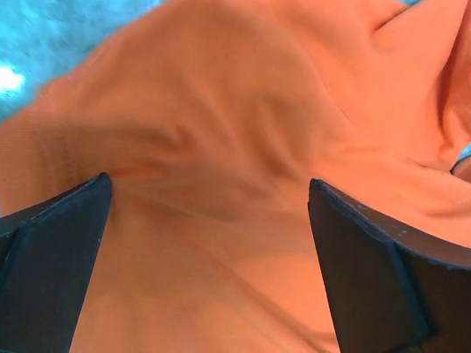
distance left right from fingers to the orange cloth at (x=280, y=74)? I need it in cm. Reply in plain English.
3.5 cm right to line up with the orange cloth at (x=280, y=74).
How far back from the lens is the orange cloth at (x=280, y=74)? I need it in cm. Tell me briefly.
17.6 cm, roughly.
